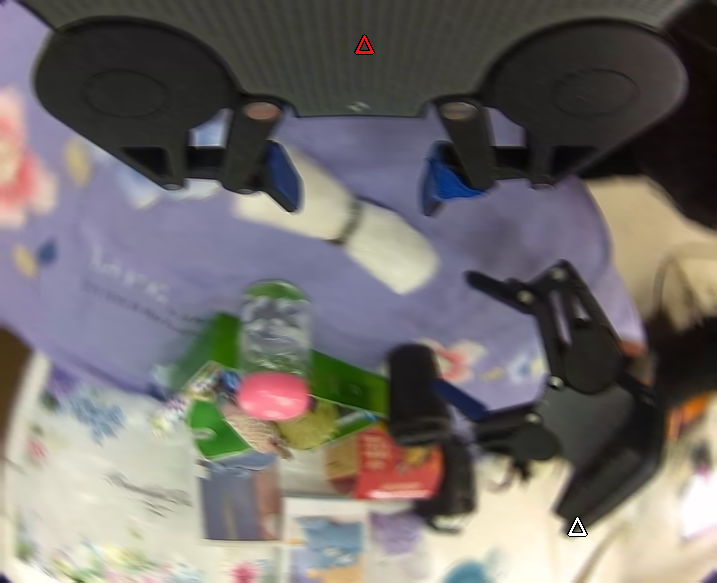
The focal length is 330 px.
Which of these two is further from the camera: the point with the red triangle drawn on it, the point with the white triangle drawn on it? The point with the white triangle drawn on it is farther.
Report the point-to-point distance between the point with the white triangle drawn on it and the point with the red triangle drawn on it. Close to 251 mm.
